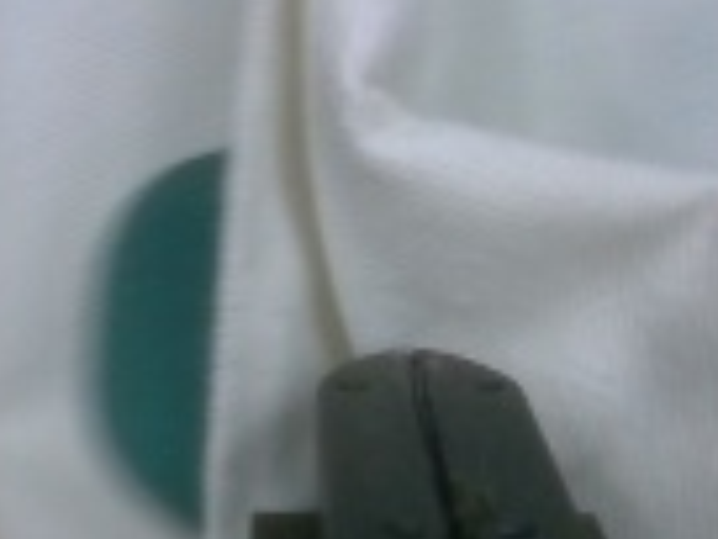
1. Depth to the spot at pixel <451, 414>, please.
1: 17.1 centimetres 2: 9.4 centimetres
2
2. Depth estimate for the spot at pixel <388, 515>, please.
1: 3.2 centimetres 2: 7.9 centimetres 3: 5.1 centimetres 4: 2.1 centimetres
2
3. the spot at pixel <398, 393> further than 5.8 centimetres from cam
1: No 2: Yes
2
